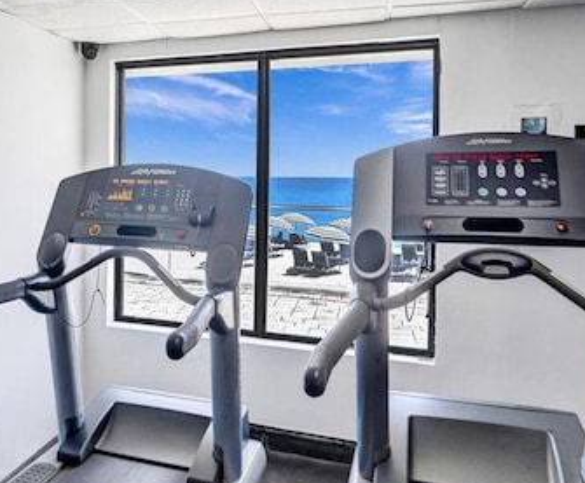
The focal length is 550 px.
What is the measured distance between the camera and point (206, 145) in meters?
4.94

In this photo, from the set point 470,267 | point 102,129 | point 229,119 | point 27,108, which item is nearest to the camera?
point 470,267

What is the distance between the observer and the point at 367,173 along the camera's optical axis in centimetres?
196

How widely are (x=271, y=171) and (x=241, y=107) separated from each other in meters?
1.48

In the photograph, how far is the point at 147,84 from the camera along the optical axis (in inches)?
140

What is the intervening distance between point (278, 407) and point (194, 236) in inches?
58.0

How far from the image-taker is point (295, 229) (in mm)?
3519

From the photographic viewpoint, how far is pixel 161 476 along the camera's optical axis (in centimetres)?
237

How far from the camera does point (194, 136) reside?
4984 mm

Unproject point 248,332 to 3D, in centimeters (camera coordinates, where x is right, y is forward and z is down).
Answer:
(-28, 333, 52)

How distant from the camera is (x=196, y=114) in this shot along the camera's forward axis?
508 centimetres

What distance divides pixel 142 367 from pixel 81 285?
623 millimetres

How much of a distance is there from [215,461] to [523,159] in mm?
1659

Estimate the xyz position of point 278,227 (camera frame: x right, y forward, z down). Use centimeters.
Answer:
(-10, 336, -9)

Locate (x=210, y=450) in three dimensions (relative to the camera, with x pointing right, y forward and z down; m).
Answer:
(-0.37, 2.41, 0.88)

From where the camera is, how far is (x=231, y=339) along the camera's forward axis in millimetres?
2287

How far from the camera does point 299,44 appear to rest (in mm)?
3034

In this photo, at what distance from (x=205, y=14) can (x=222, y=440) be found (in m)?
2.00

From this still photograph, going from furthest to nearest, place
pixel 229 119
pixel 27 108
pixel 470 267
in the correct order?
pixel 229 119 > pixel 27 108 > pixel 470 267

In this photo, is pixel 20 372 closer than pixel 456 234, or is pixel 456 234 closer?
pixel 456 234

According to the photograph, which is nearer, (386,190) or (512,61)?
(386,190)

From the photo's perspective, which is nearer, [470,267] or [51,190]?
[470,267]

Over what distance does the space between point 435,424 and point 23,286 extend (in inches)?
66.2
